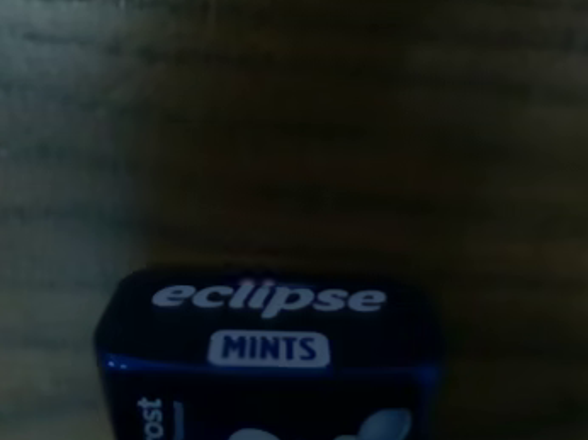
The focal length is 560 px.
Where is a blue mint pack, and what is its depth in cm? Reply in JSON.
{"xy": [269, 369], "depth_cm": 5.9}
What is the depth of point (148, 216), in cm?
7.4
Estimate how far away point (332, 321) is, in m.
0.07
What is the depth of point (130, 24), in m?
0.06
